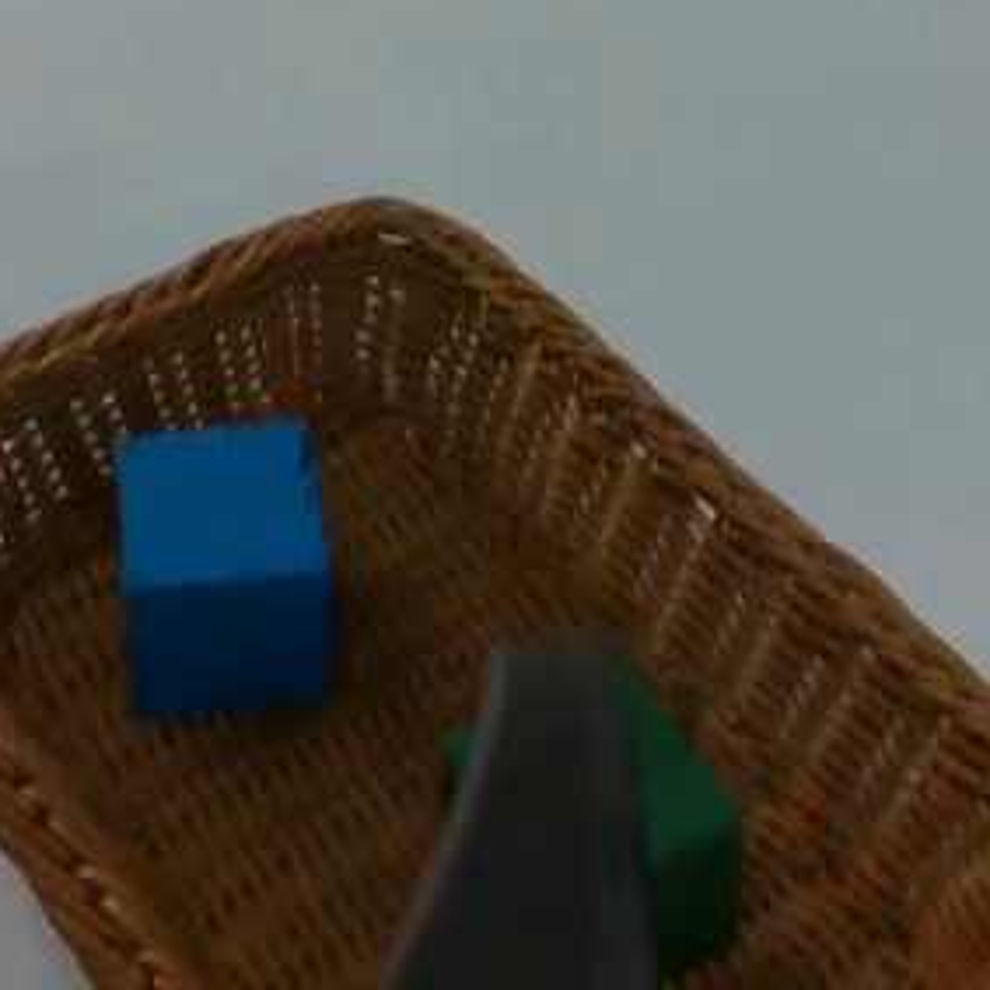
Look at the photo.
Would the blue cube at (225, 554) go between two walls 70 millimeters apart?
Yes.

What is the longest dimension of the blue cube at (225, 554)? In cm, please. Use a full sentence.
The physical length of the blue cube at (225, 554) comes to roughly 6.9 centimeters.

